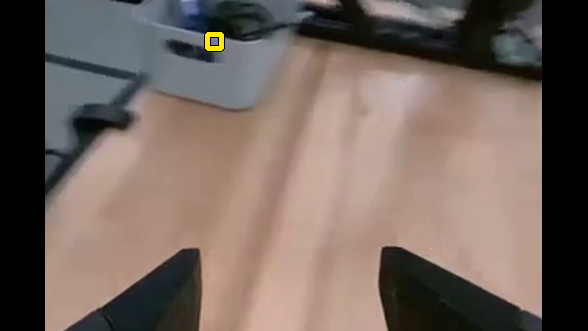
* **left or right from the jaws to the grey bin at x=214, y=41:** left
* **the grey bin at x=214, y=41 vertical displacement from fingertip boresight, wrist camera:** up 1.6 centimeters
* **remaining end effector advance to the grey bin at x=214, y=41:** 38.4 centimeters
